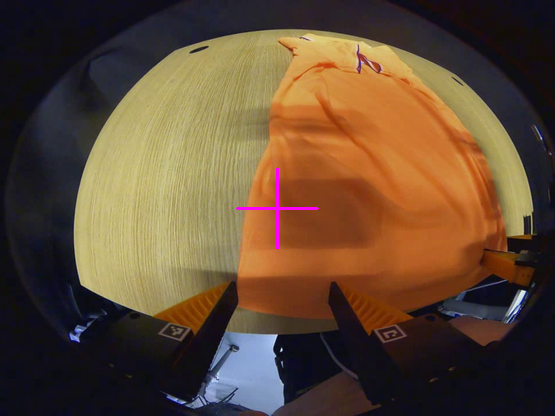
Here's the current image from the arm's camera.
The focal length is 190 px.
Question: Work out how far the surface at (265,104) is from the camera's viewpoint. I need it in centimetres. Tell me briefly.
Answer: Depth: 18.3cm.

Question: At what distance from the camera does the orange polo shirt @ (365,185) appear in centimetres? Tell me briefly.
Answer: About 15.8cm.

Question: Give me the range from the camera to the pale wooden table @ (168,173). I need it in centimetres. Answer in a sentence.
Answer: It's about 17.2cm away.

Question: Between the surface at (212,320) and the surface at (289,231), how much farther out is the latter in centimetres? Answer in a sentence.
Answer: It's 6.8cm deeper.

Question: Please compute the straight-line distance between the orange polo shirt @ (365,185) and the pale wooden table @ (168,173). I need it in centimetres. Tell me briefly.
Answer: Estimated: 20.0cm.

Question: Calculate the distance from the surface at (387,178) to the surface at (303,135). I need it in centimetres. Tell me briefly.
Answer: ~9.6cm

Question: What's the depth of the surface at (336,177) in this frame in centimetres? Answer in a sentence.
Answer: The surface at (336,177) sits about 16.0cm away.

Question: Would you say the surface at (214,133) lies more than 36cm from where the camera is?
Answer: no

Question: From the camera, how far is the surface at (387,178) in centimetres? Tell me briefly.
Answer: Depth: 15.6cm.

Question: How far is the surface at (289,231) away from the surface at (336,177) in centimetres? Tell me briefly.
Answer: Straight line: 6.9cm.

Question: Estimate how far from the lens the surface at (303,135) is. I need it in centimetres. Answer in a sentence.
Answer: It's roughly 17.0cm from the lens.

